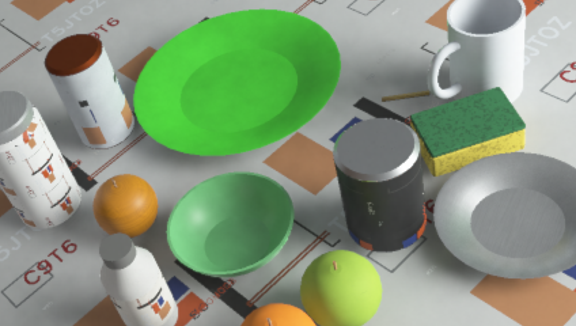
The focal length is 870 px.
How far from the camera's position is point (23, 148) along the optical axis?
0.832m

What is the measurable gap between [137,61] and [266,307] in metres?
0.463

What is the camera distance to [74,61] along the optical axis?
2.975 feet

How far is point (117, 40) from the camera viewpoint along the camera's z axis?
1.122 m

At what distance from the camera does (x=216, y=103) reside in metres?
0.999

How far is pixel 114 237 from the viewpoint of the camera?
74.7 centimetres

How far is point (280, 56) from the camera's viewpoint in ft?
3.394

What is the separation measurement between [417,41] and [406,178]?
30.2cm

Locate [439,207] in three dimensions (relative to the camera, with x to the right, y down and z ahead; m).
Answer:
(0.139, 0.041, 0.828)

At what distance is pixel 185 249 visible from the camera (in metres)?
0.843

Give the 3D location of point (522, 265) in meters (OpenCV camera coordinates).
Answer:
(0.201, 0.089, 0.779)

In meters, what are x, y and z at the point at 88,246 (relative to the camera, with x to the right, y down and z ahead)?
(-0.207, 0.087, 0.893)

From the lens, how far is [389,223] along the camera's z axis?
78.8cm

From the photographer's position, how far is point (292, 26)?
3.433 feet
